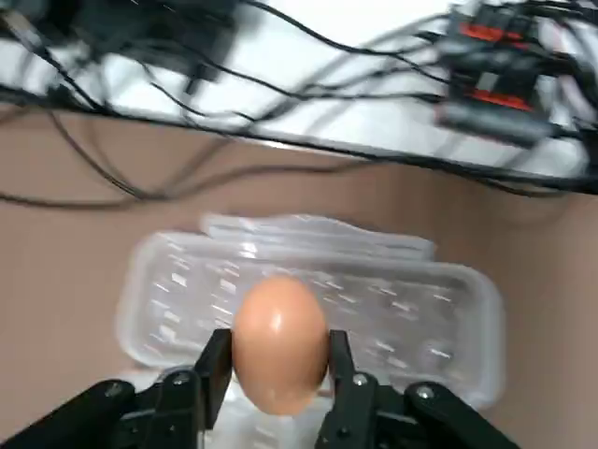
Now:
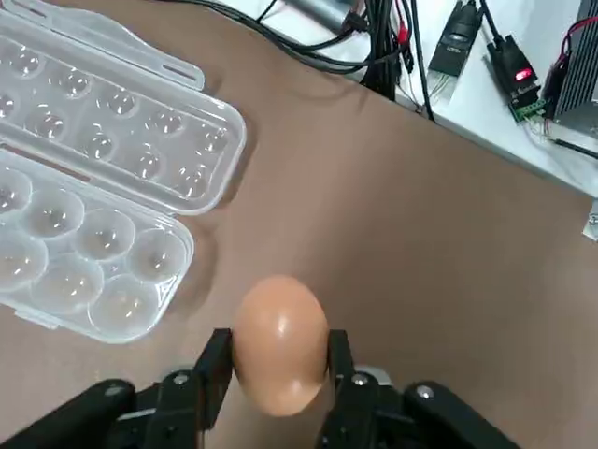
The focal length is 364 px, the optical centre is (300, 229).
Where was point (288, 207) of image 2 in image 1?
[556, 356]
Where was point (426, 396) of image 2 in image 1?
on the gripper
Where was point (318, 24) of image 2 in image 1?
[502, 143]
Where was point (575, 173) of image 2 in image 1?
out of view
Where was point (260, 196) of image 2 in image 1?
[520, 352]
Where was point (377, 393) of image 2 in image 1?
on the gripper
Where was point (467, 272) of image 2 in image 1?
out of view
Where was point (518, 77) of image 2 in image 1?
out of view
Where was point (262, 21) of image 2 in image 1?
[444, 158]
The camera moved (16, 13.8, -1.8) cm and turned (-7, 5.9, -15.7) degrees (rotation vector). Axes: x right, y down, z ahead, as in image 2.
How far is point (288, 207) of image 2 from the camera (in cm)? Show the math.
Match in image 1: (556, 356)
Lens distortion: small
With the camera's turn undone = (556, 356) rotated by (7, -5.9, 15.7) degrees = (462, 355)
Shift in x = 462 - 288 = 174 px
Pixels from centre = 462 - 300 = 162 px
Depth = (focal length · move right - pixels from centre · move ahead) / shift = (364 · 16 - 162 · (-1.8)) / 174 = (5824 - (-291.6)) / 174 = 6115.6 / 174 = 35.1 cm
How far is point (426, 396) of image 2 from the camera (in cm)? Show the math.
Match in image 1: it moves with the camera, so can't triangulate
Depth ≈ 9.8 cm
